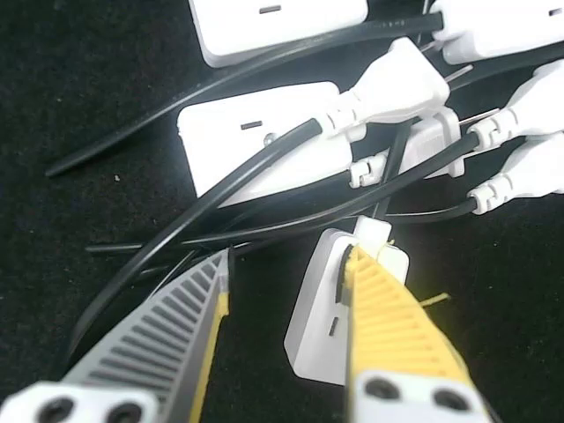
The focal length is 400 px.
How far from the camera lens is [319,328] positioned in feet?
0.423

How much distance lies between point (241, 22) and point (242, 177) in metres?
0.042

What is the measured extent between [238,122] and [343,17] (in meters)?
0.042

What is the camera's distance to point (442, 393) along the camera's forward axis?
78mm

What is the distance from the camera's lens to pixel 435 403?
0.076 meters

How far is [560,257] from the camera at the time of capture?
0.166m

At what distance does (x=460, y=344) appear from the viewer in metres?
0.164

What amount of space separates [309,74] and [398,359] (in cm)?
9.1

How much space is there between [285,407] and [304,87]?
0.119 m

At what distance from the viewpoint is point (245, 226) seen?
5.54 inches

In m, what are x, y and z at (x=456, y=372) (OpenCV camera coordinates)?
(0.038, 0.034, 0.082)

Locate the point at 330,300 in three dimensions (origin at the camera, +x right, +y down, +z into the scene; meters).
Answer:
(0.019, 0.030, 0.129)

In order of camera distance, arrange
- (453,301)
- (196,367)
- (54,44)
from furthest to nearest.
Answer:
(453,301)
(54,44)
(196,367)

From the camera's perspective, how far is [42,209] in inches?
5.12

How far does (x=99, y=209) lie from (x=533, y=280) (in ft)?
0.559

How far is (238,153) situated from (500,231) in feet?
0.370

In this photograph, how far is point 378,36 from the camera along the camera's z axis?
0.113m

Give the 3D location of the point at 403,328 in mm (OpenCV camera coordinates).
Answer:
(31, 29, 95)

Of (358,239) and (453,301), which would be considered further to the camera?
(453,301)

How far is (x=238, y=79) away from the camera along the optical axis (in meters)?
0.113

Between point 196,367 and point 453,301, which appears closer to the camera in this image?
point 196,367

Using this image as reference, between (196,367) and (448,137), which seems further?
(448,137)

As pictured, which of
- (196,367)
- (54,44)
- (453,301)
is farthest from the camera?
(453,301)
